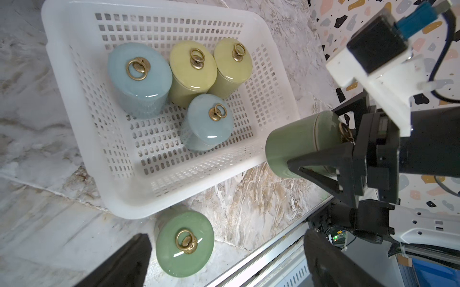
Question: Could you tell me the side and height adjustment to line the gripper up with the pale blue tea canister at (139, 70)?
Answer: left by 11.4 cm and up by 7.9 cm

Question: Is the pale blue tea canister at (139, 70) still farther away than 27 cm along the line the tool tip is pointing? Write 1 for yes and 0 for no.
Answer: 0

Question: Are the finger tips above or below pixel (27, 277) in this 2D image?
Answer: above

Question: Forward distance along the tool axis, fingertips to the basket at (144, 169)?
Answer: 17.4 cm

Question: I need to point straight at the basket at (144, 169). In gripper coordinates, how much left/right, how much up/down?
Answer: left by 14.6 cm and down by 7.1 cm

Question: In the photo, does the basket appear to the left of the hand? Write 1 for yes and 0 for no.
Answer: 1

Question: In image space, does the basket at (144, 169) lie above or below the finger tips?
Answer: above

